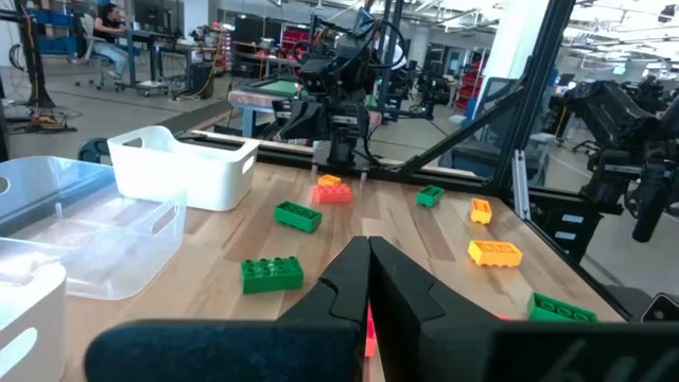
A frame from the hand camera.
Is the green brick at (x=547, y=309) at a distance of less than 20 centimetres from the tips of the gripper fingers? no
Advance the TCP 20 centimetres along its approach direction: would it remain short of the orange block at (x=499, y=254)? yes
How far must the end effector travel sideways and vertically to aim directly at the green block at (x=270, y=274) in cm? 8.6 centimetres to the left / 14.6 centimetres down
How far must the arm move sideways so the gripper is aligned with the orange block at (x=499, y=254) in cm? 20.5 centimetres to the right
how much further does the gripper need to advance to be level with the green block at (x=270, y=274)
(Unit: cm) roughly 21.3 centimetres
up or down in the picture so the gripper points at the orange block at (x=499, y=254) down
